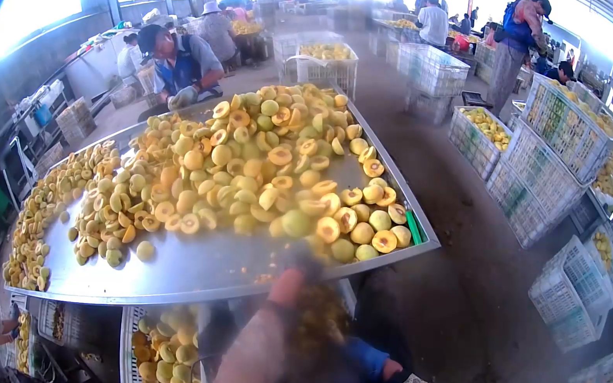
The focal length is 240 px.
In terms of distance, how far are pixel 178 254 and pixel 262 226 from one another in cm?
27.8

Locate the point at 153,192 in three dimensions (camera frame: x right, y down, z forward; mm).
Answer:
(-512, 0, 682)

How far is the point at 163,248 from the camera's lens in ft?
2.094

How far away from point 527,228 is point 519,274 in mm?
243

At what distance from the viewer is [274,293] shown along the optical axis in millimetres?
412

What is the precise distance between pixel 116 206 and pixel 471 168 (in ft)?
6.061

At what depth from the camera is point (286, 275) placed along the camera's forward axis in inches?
17.37

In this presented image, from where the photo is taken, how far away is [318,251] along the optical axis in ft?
1.823

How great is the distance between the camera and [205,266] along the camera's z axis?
0.599 metres

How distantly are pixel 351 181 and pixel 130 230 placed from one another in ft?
2.515

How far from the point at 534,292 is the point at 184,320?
1.509 metres

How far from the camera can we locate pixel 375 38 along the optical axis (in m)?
3.411

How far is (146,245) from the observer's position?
617 millimetres

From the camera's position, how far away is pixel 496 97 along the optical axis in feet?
4.161

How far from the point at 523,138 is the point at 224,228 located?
1341 mm

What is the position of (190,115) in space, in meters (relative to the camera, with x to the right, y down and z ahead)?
(-0.644, -0.424, 1.164)

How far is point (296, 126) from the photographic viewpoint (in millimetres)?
825

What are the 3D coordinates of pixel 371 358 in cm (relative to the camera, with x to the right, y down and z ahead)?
(12.4, 32.8, 37.2)
